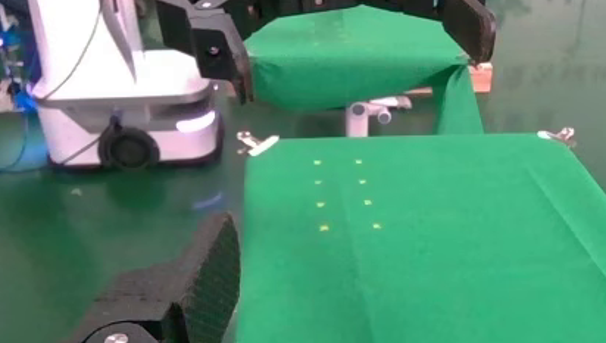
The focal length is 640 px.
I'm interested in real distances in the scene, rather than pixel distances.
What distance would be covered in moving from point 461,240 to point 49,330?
103.4 cm

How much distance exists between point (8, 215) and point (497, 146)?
140.2 cm

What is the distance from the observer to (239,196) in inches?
74.49

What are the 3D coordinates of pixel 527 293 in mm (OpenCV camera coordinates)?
(278, 151, 760)

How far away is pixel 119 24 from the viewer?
1889mm

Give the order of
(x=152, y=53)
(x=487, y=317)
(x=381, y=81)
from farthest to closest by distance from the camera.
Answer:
(x=152, y=53) > (x=381, y=81) > (x=487, y=317)

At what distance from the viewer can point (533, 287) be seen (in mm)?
770

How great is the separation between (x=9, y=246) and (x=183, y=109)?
0.594m

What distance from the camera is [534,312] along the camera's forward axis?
0.732 m

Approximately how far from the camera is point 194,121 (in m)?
2.001

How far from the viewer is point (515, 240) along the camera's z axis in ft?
2.806

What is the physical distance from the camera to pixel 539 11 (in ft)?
10.830

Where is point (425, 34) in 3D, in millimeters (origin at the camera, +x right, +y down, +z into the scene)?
(295, -326, 1514)

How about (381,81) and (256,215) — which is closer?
(256,215)

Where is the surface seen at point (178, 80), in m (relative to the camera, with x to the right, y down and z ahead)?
(-0.363, -0.272, 2.013)

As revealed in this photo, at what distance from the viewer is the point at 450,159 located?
105.0cm

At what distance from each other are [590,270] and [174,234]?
3.948 ft

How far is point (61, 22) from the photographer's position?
1836 millimetres

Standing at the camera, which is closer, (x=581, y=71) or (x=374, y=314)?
(x=374, y=314)

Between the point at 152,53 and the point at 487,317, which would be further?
the point at 152,53

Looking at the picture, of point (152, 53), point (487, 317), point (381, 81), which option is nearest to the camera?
point (487, 317)

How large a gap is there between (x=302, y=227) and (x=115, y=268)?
0.896 meters

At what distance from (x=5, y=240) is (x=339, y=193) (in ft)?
3.808
